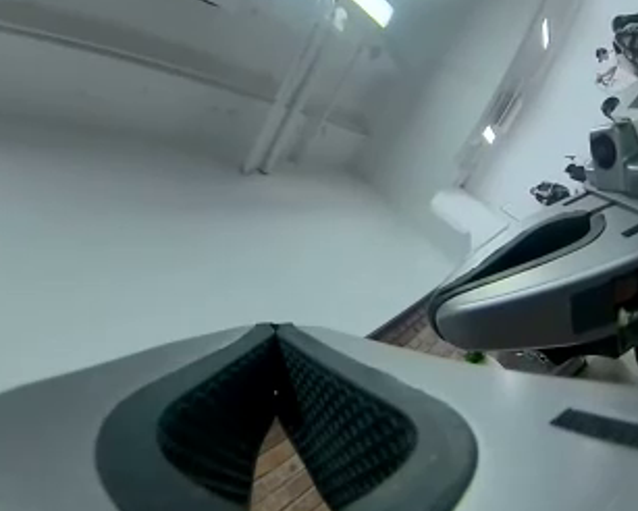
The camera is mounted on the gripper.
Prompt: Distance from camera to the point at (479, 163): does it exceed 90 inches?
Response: yes

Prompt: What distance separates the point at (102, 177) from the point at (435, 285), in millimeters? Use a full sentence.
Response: As the crow flies, the point at (102, 177) to the point at (435, 285) is 2217 millimeters.

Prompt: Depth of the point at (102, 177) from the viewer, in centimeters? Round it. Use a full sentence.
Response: The point at (102, 177) lies at roughly 126 centimeters from the camera.

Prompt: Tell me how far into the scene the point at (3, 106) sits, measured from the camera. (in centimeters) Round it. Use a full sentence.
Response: From where the picture was taken, the point at (3, 106) is about 104 centimeters away.

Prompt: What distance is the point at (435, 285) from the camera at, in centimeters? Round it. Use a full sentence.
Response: The point at (435, 285) sits 230 centimeters from the camera.

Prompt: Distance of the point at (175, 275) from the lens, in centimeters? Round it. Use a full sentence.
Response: The camera sees the point at (175, 275) at a depth of 114 centimeters.

